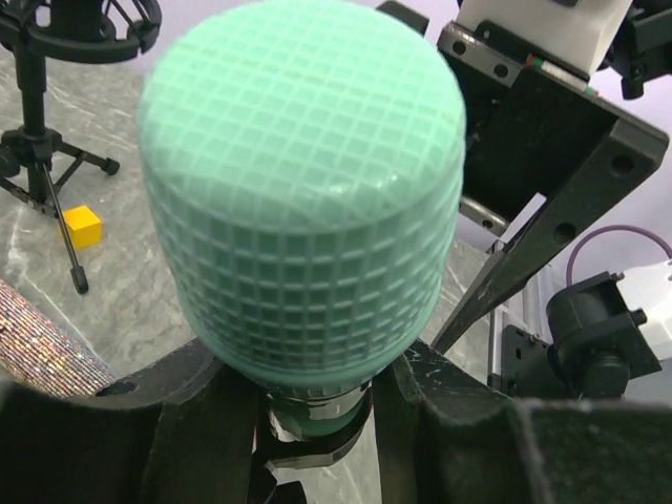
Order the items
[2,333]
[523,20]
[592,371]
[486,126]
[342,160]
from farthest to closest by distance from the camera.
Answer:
[592,371] > [2,333] > [486,126] > [523,20] > [342,160]

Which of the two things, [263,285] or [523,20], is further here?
[523,20]

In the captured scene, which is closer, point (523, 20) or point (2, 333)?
point (523, 20)

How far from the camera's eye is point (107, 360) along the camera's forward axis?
13.30 inches

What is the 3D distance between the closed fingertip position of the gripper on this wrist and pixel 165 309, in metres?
0.28

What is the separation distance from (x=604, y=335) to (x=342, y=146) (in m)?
0.37

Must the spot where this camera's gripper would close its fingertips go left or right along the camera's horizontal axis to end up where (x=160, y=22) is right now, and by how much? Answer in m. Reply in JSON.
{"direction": "left", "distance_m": 0.096}

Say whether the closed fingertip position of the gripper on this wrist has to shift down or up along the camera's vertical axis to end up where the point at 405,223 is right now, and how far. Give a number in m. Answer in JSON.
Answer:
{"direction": "up", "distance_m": 0.022}

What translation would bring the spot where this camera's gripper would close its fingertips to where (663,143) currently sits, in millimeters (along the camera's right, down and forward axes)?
(124, -58, 14)

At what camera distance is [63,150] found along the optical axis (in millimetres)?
399

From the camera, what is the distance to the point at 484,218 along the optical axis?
9.33 inches

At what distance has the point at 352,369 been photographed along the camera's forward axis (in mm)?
79

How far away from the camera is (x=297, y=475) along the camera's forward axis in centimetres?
32.7

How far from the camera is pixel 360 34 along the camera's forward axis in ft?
0.20

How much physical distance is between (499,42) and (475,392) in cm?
16.1

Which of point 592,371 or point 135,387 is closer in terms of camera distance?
point 135,387

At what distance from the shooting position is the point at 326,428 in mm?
112

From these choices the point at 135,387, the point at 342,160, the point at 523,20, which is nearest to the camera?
the point at 342,160

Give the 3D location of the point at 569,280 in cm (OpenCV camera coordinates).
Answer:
(34.8, 4.3, 66.9)

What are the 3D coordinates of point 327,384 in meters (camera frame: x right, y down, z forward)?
(-0.002, 0.024, 0.081)

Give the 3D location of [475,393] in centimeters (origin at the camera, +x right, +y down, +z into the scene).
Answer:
(2.4, 2.4, 7.8)

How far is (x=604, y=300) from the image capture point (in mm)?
374

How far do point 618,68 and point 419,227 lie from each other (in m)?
0.24

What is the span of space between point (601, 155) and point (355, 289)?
149 millimetres

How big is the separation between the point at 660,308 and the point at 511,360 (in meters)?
0.18

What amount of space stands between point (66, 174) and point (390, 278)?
44.2cm

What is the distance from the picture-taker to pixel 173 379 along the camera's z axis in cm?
8.0
